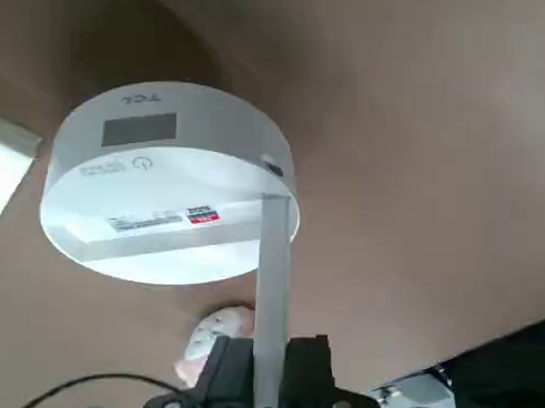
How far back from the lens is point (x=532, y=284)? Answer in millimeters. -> 397mm
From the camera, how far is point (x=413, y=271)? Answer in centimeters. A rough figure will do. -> 37cm
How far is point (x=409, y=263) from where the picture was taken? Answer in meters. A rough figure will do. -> 0.36m
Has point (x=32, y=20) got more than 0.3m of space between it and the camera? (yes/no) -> No
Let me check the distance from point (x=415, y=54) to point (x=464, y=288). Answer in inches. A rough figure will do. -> 10in
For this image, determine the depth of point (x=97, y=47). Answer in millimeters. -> 220mm
